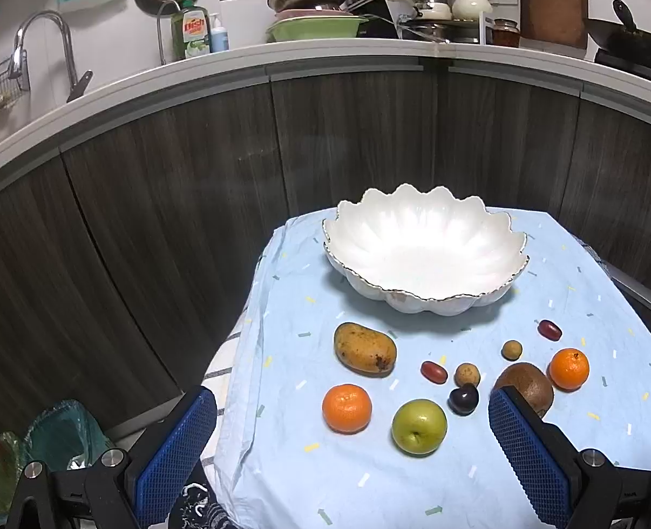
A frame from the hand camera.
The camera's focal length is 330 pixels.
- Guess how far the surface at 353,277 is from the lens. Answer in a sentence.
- The photo places the surface at 353,277 at a depth of 36 cm.
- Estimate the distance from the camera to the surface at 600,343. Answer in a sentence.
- The surface at 600,343 is at a depth of 30 cm.
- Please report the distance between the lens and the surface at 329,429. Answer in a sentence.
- From the viewpoint of this photo, the surface at 329,429 is 28 cm away.
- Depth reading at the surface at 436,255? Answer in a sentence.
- The surface at 436,255 is at a depth of 49 cm.
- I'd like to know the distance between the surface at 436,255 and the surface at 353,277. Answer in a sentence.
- The direct distance between the surface at 436,255 and the surface at 353,277 works out to 19 cm.
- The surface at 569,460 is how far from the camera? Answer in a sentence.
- In this image, the depth of the surface at 569,460 is roughly 5 cm.
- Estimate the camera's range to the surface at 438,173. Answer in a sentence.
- The photo places the surface at 438,173 at a depth of 86 cm.
